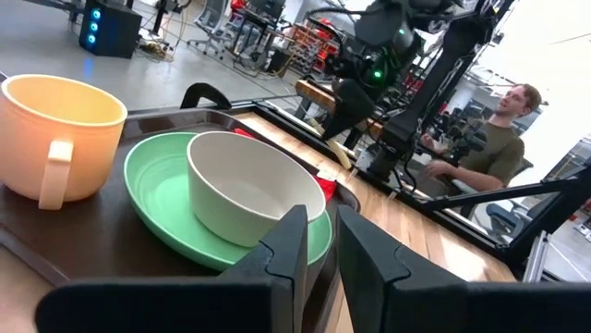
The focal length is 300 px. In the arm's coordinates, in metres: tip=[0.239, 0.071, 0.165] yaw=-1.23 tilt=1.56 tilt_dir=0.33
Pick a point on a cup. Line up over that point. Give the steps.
Cup: pixel (60, 144)
Going straight down, the gripper lands: below the picture
Gap right in the picture ≈ -0.167 m
Gap up in the picture ≈ 0.116 m
Picture right, in the arm's axes = (cos(yaw), sin(yaw)) = (cos(-1.23), sin(-1.23)) = (0.334, -0.942)
Picture up, in the arm's axes = (-sin(yaw), cos(yaw)) = (0.942, 0.334)
Move = gap right × picture right + gap up × picture up = -0.167 × (0.334, -0.942) + 0.116 × (0.942, 0.334) = (0.053, 0.196) m
Goal = tip + move = (0.239, 0.071) + (0.053, 0.196) = (0.292, 0.267) m
Length of the move = √(0.053² + 0.196²) = 0.203 m
Already lined up (within 0.02 m)? 0.203 ≥ 0.02, so no
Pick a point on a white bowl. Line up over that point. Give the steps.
White bowl: pixel (249, 183)
Going straight down, the gripper lands: below the picture
Gap right in the picture ≈ -0.022 m
Gap up in the picture ≈ 0.288 m
Picture right, in the arm's axes = (cos(yaw), sin(yaw)) = (cos(-1.23), sin(-1.23)) = (0.334, -0.942)
Picture up, in the arm's axes = (-sin(yaw), cos(yaw)) = (0.942, 0.334)
Move = gap right × picture right + gap up × picture up = -0.022 × (0.334, -0.942) + 0.288 × (0.942, 0.334) = (0.264, 0.117) m
Goal = tip + move = (0.239, 0.071) + (0.264, 0.117) = (0.503, 0.188) m
Length of the move = √(0.264² + 0.117²) = 0.289 m
Already lined up (within 0.02 m)? 0.289 ≥ 0.02, so no
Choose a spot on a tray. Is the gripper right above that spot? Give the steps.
Tray: pixel (90, 240)
Going straight down, the gripper lands: below the picture
Gap right in the picture ≈ -0.130 m
Gap up in the picture ≈ 0.120 m
Picture right, in the arm's axes = (cos(yaw), sin(yaw)) = (cos(-1.23), sin(-1.23)) = (0.334, -0.942)
Picture up, in the arm's axes = (-sin(yaw), cos(yaw)) = (0.942, 0.334)
Move = gap right × picture right + gap up × picture up = -0.130 × (0.334, -0.942) + 0.120 × (0.942, 0.334) = (0.070, 0.163) m
Goal = tip + move = (0.239, 0.071) + (0.070, 0.163) = (0.309, 0.234) m
Length of the move = √(0.070² + 0.163²) = 0.177 m
Lined up (within 0.02 m)? 0.177 ≥ 0.02, so no
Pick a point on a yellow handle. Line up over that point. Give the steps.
Yellow handle: pixel (54, 183)
Going straight down, the gripper lands: below the picture
Gap right in the picture ≈ -0.158 m
Gap up in the picture ≈ 0.105 m
Picture right, in the arm's axes = (cos(yaw), sin(yaw)) = (cos(-1.23), sin(-1.23)) = (0.334, -0.942)
Picture up, in the arm's axes = (-sin(yaw), cos(yaw)) = (0.942, 0.334)
Move = gap right × picture right + gap up × picture up = -0.158 × (0.334, -0.942) + 0.105 × (0.942, 0.334) = (0.046, 0.184) m
Goal = tip + move = (0.239, 0.071) + (0.046, 0.184) = (0.285, 0.255) m
Length of the move = √(0.046² + 0.184²) = 0.190 m
Already lined up (within 0.02 m)? 0.190 ≥ 0.02, so no
